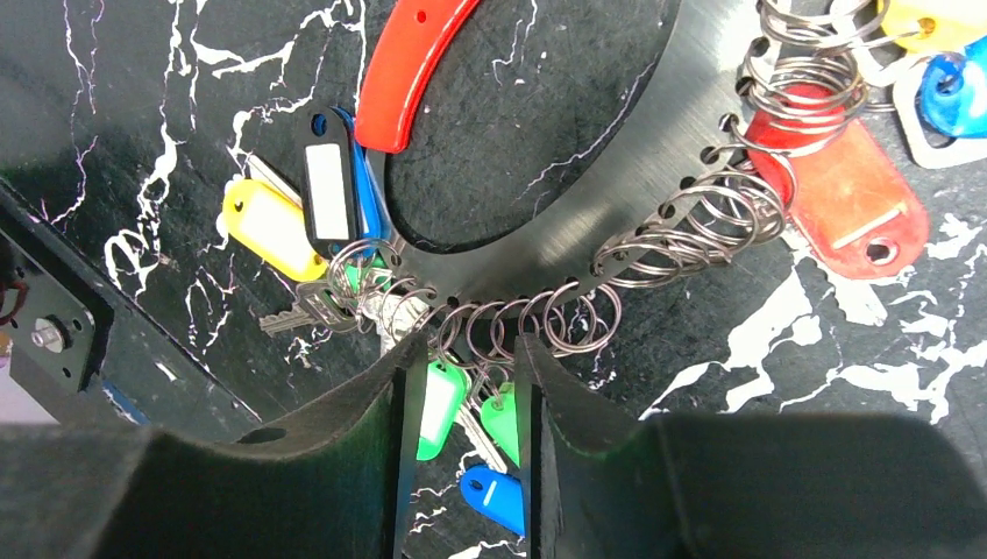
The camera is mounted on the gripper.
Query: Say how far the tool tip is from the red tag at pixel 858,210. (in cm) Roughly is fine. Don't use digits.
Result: Ten centimetres.
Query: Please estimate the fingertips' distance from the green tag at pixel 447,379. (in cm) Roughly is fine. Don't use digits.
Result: Three centimetres.
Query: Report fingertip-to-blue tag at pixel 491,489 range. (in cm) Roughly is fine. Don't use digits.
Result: Seven centimetres.
